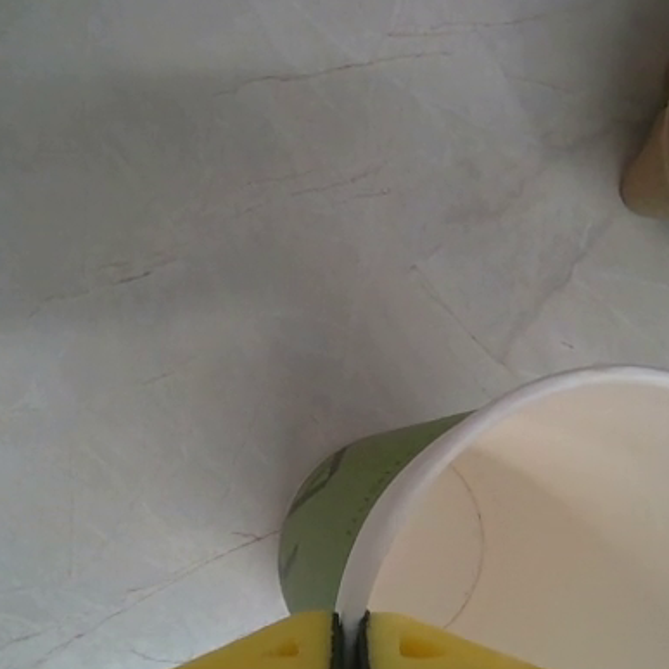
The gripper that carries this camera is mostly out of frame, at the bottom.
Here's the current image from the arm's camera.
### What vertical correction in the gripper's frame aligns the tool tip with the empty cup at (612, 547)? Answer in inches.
down 0.8 inches

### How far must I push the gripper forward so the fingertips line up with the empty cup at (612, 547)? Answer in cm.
4.7 centimetres

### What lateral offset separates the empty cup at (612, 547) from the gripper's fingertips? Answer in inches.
right 2.2 inches

